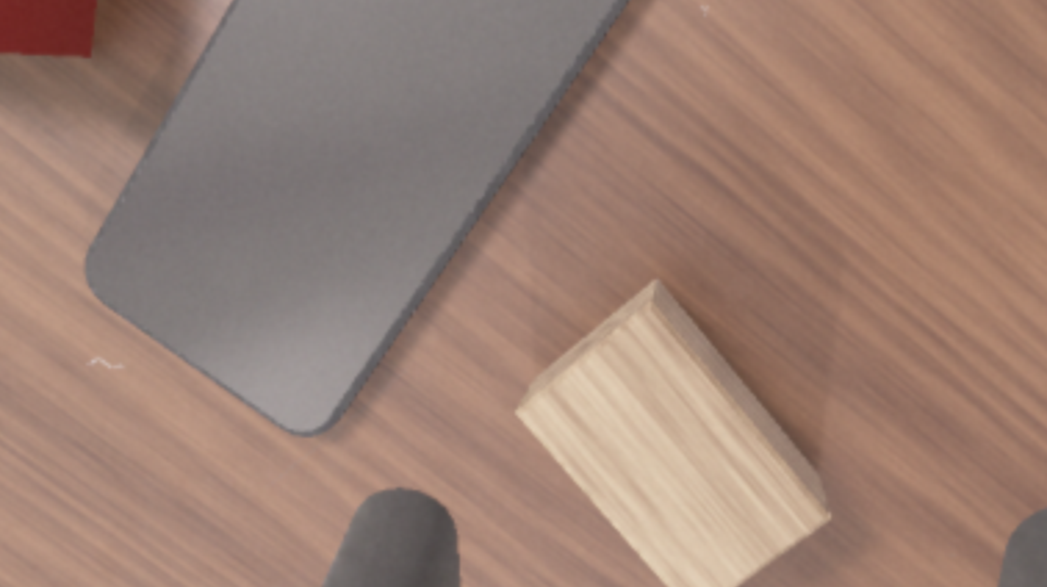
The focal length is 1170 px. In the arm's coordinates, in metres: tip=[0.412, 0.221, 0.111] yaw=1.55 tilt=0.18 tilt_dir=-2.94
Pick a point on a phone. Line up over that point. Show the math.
Phone: pixel (367, 95)
Spot straight below the gripper: (715, 334)
Offset right in the picture ~ -0.078 m
Offset up in the picture ~ 0.052 m
Picture right, in the arm's axes = (cos(yaw), sin(yaw)) = (cos(1.55), sin(1.55)) = (0.021, 1.000)
Picture up, in the arm's axes = (-sin(yaw), cos(yaw)) = (-1.000, 0.021)
Move = offset right * picture right + offset up * picture up = -0.078 * (0.021, 1.000) + 0.052 * (-1.000, 0.021) = (-0.054, -0.077) m
Target = tip + move = (0.412, 0.221) + (-0.054, -0.077) = (0.358, 0.144) m
Distance to move = sqrt((-0.054)**2 + (-0.077)**2) = 0.094 m
Already lined up (within 0.02 m)? 0.094 >= 0.02, so no
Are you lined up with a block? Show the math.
Block: pixel (674, 449)
Spot straight below the gripper: (715, 334)
Offset right in the picture ~ -0.009 m
Offset up in the picture ~ -0.018 m
Picture right, in the arm's axes = (cos(yaw), sin(yaw)) = (cos(1.55), sin(1.55)) = (0.021, 1.000)
Picture up, in the arm's axes = (-sin(yaw), cos(yaw)) = (-1.000, 0.021)
Move = offset right * picture right + offset up * picture up = -0.009 * (0.021, 1.000) + (-0.018) * (-1.000, 0.021) = (0.018, -0.009) m
Target = tip + move = (0.412, 0.221) + (0.018, -0.009) = (0.430, 0.212) m
Distance to move = sqrt(0.018**2 + (-0.009)**2) = 0.02012 m
Lined up (within 0.02 m)? 0.02012 >= 0.02, so no
